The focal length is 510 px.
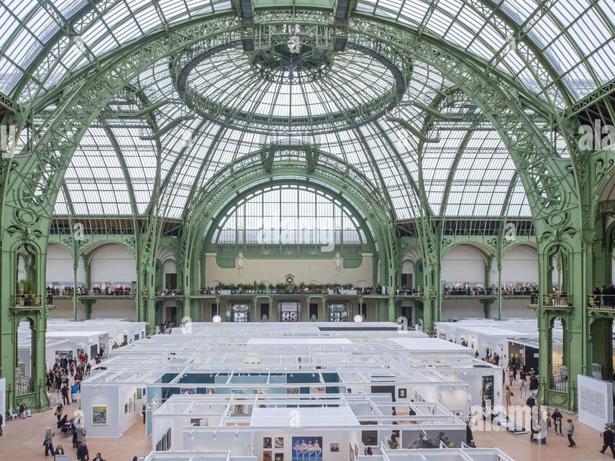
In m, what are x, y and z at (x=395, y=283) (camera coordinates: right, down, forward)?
(11.01, 6.63, 63.69)

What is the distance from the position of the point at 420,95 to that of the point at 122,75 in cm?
2700

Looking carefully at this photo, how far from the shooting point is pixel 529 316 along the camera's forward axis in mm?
68323

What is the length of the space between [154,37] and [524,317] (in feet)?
186

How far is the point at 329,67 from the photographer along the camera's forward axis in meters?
43.9

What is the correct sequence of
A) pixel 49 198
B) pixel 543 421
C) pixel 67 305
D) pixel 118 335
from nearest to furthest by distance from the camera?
pixel 543 421 → pixel 49 198 → pixel 118 335 → pixel 67 305

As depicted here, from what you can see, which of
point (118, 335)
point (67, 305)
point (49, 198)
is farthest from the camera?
point (67, 305)

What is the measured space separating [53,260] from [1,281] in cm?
3930

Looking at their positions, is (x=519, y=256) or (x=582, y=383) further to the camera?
(x=519, y=256)

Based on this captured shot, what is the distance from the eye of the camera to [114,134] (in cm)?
5098

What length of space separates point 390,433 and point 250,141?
4637 cm

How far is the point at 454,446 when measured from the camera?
57.8 feet

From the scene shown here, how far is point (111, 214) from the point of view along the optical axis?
2303 inches

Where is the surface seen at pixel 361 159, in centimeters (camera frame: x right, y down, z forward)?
(634, -832, 6135)

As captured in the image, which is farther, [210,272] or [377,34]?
[210,272]

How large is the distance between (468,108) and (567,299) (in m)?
22.9

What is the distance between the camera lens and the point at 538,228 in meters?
32.4

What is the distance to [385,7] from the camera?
3520cm

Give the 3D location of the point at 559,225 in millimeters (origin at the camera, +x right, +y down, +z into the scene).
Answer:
(14866, -244, 30645)

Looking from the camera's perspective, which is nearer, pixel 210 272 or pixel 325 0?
pixel 325 0

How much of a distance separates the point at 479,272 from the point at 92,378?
53222 mm

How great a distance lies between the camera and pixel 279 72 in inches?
1901

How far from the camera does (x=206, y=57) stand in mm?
35672
